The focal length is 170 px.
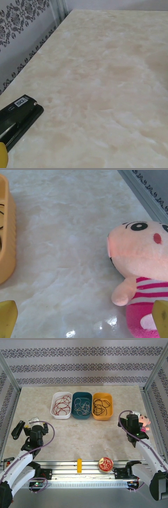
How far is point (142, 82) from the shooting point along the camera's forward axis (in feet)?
1.03

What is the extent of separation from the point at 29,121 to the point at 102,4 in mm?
422

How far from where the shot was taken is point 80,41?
445mm

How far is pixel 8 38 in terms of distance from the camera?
1.380ft

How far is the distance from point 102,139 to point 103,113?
4.6 cm

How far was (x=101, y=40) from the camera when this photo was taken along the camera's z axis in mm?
431

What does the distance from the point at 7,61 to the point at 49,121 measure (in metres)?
0.22

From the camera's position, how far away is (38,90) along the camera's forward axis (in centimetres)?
34.5

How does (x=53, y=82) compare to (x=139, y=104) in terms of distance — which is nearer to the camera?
(x=139, y=104)

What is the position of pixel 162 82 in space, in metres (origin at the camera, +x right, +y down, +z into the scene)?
(0.142, -0.002, 0.307)

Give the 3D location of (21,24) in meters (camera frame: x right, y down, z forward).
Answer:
(-0.160, -0.154, 0.454)

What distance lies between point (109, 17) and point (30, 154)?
1.389 feet

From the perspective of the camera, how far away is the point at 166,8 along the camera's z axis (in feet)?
1.58

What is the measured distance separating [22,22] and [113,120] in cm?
35.1

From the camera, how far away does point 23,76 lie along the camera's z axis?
382mm

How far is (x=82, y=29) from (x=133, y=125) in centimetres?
32.1

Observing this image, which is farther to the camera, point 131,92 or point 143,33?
point 143,33

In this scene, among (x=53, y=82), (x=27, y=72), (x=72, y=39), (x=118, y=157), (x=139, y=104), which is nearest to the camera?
(x=118, y=157)

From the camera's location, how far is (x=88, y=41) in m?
0.44

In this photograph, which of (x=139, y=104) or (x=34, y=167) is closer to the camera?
(x=34, y=167)

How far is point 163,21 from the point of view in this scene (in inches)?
17.64

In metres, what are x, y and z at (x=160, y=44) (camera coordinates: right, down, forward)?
(0.173, -0.089, 0.384)

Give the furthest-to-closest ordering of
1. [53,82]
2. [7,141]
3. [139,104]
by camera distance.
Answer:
[53,82]
[139,104]
[7,141]
